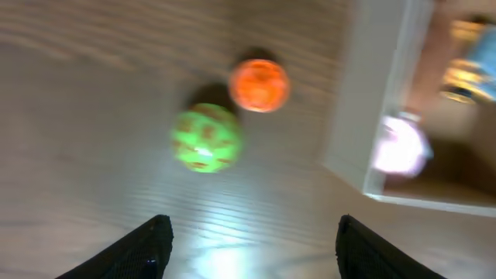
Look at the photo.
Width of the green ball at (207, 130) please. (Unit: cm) The green ball at (207, 130): about 6.2 centimetres.
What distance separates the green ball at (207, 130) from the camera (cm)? Approximately 21.7 centimetres.
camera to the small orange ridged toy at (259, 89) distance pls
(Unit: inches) Its depth is about 9.9 inches.
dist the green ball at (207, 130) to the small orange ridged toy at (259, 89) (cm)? I get 7.1 centimetres.
